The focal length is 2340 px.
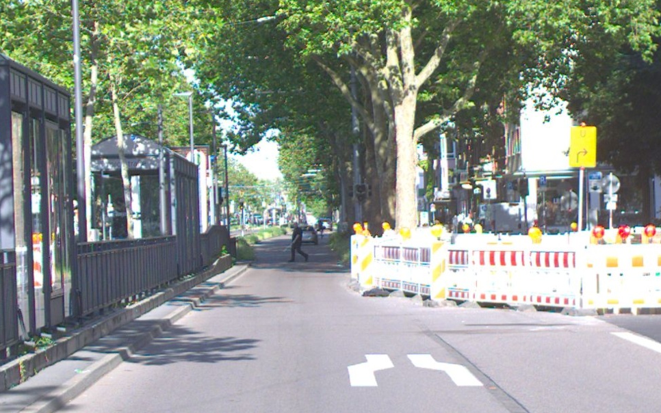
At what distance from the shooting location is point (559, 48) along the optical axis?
69.5 meters

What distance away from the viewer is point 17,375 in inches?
743

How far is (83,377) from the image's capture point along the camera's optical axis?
20.7 meters

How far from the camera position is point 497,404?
754 inches

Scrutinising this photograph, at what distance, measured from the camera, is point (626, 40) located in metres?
71.6

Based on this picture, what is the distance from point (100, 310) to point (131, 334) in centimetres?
76

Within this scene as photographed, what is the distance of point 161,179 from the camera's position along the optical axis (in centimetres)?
4834

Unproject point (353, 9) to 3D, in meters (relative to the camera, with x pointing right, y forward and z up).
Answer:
(0.59, 60.09, 4.99)

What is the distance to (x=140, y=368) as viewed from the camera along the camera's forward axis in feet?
76.8

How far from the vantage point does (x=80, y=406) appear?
1867 cm

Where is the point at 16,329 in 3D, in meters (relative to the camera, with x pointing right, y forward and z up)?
(-2.68, 19.98, -1.04)

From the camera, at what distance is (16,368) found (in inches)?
745

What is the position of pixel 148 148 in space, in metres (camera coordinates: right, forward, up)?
(-3.40, 43.59, 1.09)
